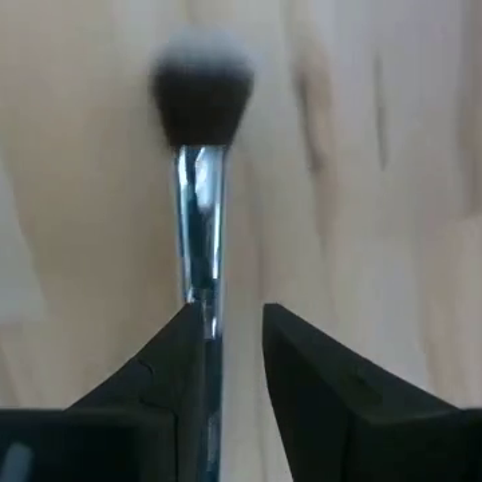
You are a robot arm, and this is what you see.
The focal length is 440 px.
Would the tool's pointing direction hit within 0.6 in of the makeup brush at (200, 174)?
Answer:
No
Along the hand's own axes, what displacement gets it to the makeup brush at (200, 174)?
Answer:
0.3 in left, then 1.3 in up, then 0.6 in forward
